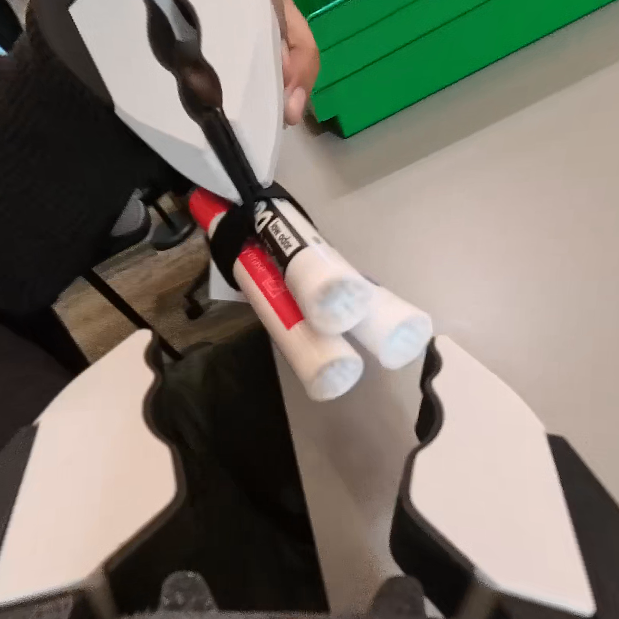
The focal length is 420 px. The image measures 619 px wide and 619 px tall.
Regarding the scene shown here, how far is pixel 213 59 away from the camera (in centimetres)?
14.5

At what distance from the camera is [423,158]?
353 millimetres

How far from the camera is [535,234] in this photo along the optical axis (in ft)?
0.85

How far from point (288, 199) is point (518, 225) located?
17.7 cm

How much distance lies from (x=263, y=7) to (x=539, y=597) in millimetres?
167

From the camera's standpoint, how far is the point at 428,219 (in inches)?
11.95

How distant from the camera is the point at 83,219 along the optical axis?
0.31 meters

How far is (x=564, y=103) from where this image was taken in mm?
335

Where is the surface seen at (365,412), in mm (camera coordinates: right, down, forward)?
(29, 55, 219)

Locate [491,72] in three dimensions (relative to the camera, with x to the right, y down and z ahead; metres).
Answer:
(0.157, -0.202, 0.402)

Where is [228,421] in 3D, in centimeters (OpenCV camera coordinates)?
(-6.8, 9.4, 34.1)

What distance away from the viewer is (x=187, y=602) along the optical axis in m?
0.05

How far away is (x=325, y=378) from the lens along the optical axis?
0.11 meters

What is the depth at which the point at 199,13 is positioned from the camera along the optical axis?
0.15 m

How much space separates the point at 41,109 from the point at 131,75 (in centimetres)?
15.2
